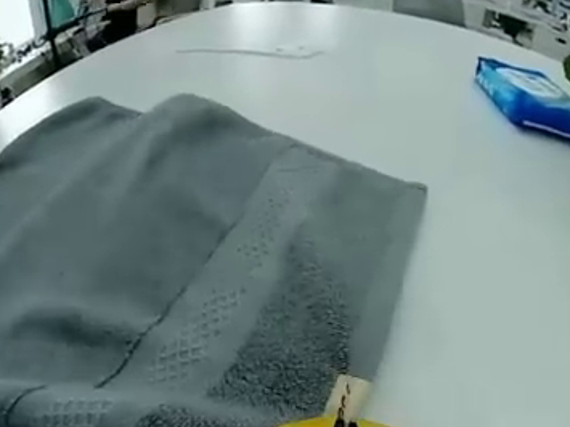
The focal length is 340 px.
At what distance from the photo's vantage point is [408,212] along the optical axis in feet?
0.614

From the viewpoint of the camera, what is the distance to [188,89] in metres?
0.381

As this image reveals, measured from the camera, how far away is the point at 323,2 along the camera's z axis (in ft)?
8.537

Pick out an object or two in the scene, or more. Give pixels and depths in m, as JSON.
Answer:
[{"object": "table", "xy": [567, 315], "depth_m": 0.122}, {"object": "blue packet", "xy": [535, 98], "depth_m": 0.269}, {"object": "small cream label", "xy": [352, 395], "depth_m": 0.111}]

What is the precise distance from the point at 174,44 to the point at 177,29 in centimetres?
21.6

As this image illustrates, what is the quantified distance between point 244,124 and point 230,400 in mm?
203

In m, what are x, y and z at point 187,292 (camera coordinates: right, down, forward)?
(-0.045, 0.035, 0.148)

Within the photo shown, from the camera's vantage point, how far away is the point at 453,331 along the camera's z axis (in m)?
0.128

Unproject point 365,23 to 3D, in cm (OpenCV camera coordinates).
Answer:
(16.0, -43.3, 66.0)

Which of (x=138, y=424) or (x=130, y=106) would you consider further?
(x=130, y=106)

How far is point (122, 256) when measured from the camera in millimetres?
165

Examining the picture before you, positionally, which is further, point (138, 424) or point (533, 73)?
point (533, 73)

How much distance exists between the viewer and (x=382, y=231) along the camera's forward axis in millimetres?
174

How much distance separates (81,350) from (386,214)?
17.3 cm

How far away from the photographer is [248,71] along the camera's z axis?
40.9cm

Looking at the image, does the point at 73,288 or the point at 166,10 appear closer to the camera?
the point at 73,288

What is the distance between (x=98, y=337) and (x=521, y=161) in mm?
319

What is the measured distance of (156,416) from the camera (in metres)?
0.099
